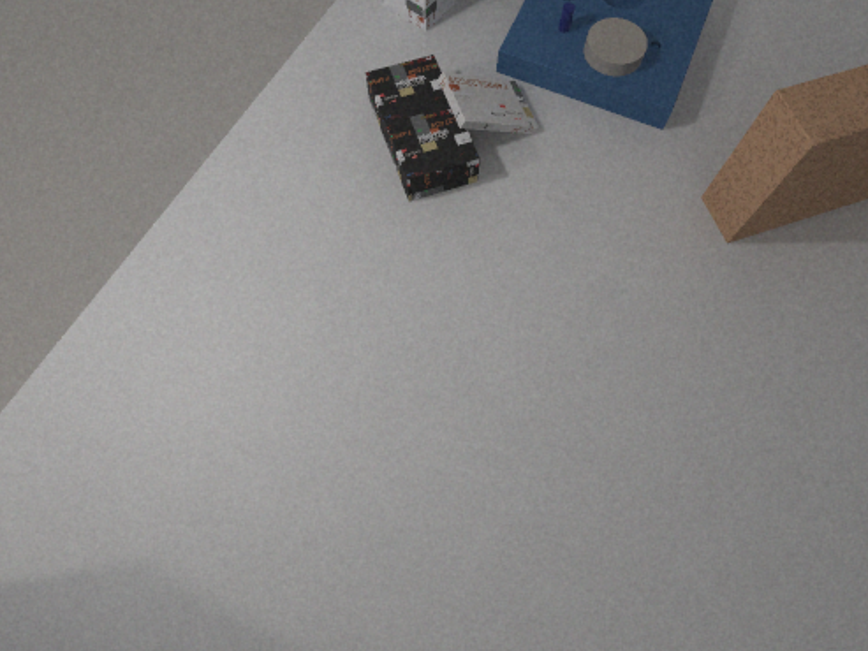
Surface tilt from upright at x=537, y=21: 90 degrees
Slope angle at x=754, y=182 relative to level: 90 degrees
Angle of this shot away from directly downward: 21 degrees
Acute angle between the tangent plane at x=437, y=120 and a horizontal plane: 0 degrees
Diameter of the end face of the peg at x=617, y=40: 5.4 centimetres
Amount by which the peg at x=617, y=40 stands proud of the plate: 1.5 centimetres
